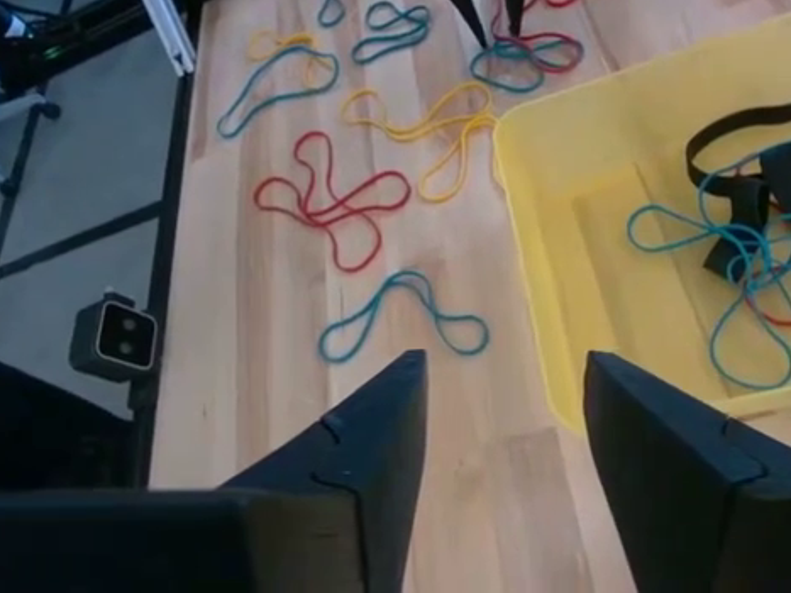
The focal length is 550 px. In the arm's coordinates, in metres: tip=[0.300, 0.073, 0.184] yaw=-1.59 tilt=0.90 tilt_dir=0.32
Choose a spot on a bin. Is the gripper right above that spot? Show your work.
Bin: at (537, 171)
Spot straight below the gripper: (635, 488)
Gap right in the picture ≈ -0.032 m
Gap up in the picture ≈ 0.186 m
Picture right, in the arm's axes = (cos(yaw), sin(yaw)) = (cos(-1.59), sin(-1.59)) = (-0.019, -1.000)
Picture up, in the arm's axes = (-sin(yaw), cos(yaw)) = (1.000, -0.019)
Move = gap right × picture right + gap up × picture up = -0.032 × (-0.019, -1.000) + 0.186 × (1.000, -0.019) = (0.187, 0.028) m
New position = tip + move = (0.300, 0.073) + (0.187, 0.028) = (0.487, 0.101) m
Distance to move = √(0.187² + 0.028²) = 0.189 m
Lined up (within 0.02 m)? 0.189 ≥ 0.02, so no
